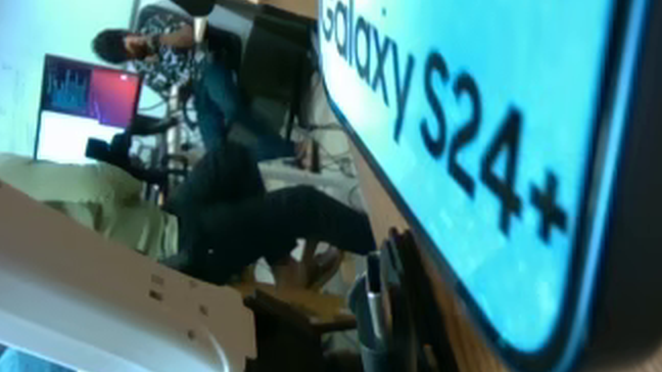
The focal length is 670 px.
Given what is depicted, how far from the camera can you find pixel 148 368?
354 millimetres

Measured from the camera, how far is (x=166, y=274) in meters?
0.36

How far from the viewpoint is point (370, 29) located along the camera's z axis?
0.07 meters

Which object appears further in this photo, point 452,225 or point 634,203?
point 452,225

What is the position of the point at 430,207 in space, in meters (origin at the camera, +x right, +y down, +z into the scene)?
(0.009, 0.002, 0.058)

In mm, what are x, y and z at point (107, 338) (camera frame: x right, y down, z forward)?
(-107, 74, 337)

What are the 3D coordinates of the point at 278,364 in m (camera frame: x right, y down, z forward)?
(-0.028, 0.100, 0.377)

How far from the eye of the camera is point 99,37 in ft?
12.33

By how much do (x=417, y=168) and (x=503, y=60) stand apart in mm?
20

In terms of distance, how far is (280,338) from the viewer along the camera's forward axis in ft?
1.27

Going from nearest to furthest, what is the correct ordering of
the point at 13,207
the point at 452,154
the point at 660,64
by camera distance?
the point at 660,64, the point at 452,154, the point at 13,207

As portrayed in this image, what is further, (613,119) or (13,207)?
(13,207)

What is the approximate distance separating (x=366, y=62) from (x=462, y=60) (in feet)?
0.10

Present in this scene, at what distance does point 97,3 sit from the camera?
3743mm

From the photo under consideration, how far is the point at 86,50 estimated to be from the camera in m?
3.79

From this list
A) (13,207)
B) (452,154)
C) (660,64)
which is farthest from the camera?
(13,207)

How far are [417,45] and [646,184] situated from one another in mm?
30

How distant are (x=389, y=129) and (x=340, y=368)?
35.8 cm

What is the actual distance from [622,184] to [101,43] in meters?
3.95

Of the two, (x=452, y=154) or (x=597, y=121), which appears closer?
(x=597, y=121)

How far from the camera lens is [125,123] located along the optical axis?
8.978 ft

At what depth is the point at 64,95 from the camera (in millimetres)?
2720
